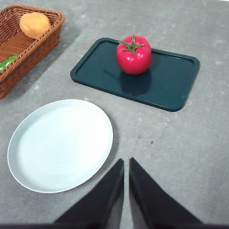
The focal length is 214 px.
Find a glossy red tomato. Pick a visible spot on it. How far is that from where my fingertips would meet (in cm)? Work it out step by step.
Where the fingertips would meet: at (127, 165), depth ≈ 12.3 cm
Glossy red tomato: at (134, 54), depth ≈ 43.8 cm
Forward = object depth − fingertip depth = 43.8 − 12.3 = 31.5 cm
Right of the fingertips ≈ 1.7 cm
Down from the fingertips ≈ -14.9 cm
Total distance = √(forward² + right² + down²) = √(31.5² + 1.7² + (-14.9)²) = 34.9 cm
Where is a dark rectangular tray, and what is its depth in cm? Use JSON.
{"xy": [175, 81], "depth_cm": 46.4}
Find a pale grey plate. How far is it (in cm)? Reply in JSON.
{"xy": [59, 142], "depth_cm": 39.3}
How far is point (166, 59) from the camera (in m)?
0.507
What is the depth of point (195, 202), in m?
0.322
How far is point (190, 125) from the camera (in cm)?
40.1
